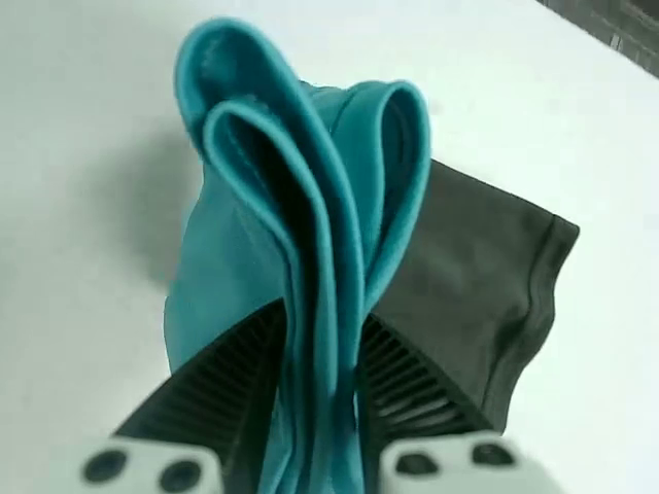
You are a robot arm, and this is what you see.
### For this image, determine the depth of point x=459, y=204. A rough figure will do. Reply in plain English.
Its depth is about 0.32 meters.

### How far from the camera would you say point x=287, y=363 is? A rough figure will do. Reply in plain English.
0.12 meters, roughly.

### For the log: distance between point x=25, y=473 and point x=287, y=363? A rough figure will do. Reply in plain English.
About 0.22 meters apart.

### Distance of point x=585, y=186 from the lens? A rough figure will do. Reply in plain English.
About 0.36 meters.

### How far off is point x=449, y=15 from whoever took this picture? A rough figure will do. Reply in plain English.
Roughly 0.33 meters from the viewpoint.

